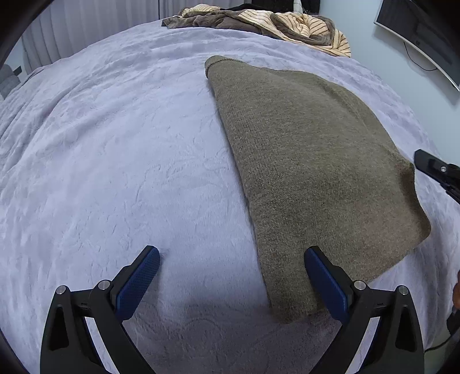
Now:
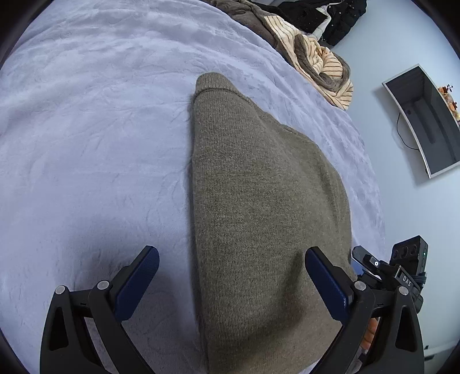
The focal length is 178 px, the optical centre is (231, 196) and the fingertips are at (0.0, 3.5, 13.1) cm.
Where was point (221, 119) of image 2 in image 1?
[227, 75]
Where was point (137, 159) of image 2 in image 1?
[181, 116]
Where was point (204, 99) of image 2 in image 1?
[211, 70]
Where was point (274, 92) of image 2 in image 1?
[268, 58]
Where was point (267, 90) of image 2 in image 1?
[261, 59]
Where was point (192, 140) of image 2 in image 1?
[214, 97]
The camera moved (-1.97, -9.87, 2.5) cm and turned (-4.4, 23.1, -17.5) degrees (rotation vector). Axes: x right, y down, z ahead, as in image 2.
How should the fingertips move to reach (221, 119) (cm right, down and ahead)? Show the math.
In image 1: (227, 75)
Lens distortion: too large to triangulate
Depth ≈ 12.3 cm
Right of the camera ≈ -0.7 cm
Down from the camera ≈ -5.7 cm
Offset = (right, down, depth) - fingertips = (-0.7, -5.7, 12.3) - (0.0, 3.5, 13.1) = (-0.7, -9.2, -0.8) cm
Between the fingers? no
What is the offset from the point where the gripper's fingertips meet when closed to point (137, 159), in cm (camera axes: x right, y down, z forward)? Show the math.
In image 1: (181, 116)
Lens distortion: too large to triangulate
Depth ≈ 11.9 cm
Right of the camera ≈ -7.1 cm
Down from the camera ≈ -2.8 cm
Offset = (right, down, depth) - fingertips = (-7.1, -2.8, 11.9) - (0.0, 3.5, 13.1) = (-7.1, -6.3, -1.2) cm
Between the fingers? no
